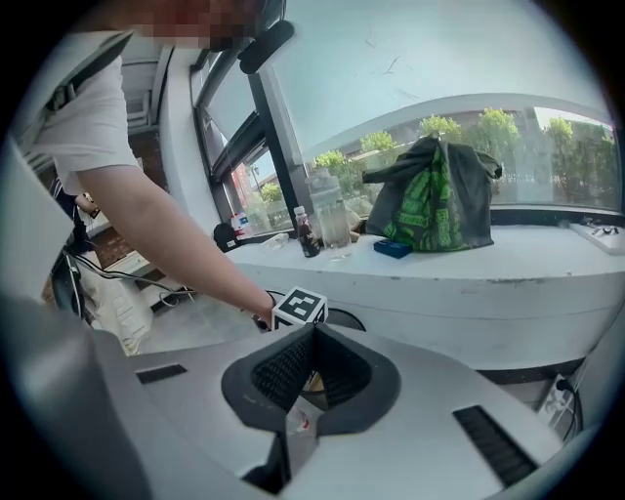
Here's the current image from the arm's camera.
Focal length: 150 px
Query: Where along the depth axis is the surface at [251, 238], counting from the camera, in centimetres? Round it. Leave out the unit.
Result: 113
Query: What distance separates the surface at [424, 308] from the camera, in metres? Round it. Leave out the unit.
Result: 0.24
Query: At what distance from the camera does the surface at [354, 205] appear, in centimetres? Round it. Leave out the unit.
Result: 67
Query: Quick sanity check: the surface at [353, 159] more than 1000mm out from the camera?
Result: no
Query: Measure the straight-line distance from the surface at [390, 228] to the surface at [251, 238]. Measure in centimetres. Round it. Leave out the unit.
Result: 105
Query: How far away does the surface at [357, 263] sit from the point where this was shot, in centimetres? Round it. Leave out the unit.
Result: 36
